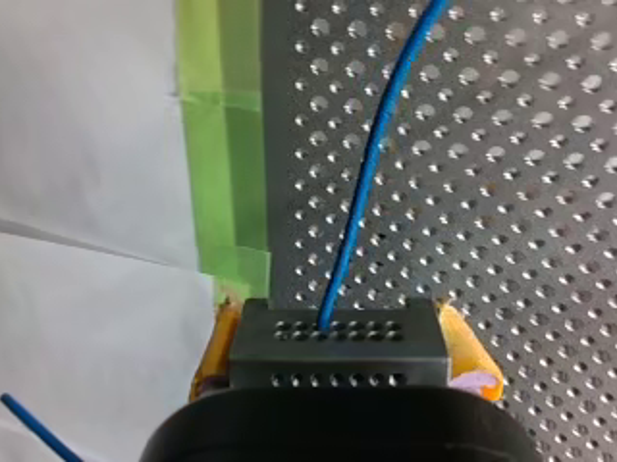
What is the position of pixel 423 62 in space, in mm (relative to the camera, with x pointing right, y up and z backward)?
(60, 88, -304)

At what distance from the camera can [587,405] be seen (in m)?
0.368

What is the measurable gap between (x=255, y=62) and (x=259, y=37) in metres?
0.014

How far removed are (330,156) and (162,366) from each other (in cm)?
22.8

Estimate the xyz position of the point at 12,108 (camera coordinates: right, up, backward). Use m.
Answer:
(-0.194, 0.080, -0.393)

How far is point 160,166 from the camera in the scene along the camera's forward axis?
376mm

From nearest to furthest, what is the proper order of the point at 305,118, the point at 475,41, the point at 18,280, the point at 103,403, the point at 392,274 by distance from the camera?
the point at 475,41 < the point at 305,118 < the point at 392,274 < the point at 18,280 < the point at 103,403

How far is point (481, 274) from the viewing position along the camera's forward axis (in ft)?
1.134

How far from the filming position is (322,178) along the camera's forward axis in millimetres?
348

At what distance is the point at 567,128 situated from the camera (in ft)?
0.976

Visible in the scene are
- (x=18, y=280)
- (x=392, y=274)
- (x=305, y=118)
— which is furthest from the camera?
(x=18, y=280)

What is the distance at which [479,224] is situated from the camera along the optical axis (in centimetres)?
33.4

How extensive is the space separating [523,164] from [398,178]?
0.225 ft

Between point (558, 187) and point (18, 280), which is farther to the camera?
point (18, 280)

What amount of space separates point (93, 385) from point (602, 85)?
440mm

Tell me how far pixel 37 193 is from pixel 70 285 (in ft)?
0.246

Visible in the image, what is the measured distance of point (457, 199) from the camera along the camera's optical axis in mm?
330

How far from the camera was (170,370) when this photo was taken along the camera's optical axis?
1.499 feet

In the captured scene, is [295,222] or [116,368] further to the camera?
[116,368]

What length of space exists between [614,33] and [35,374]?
0.501 m

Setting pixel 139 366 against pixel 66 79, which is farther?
pixel 139 366

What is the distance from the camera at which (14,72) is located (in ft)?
1.244

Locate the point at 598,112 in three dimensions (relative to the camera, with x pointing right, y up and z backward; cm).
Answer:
(14.6, 6.0, -29.1)
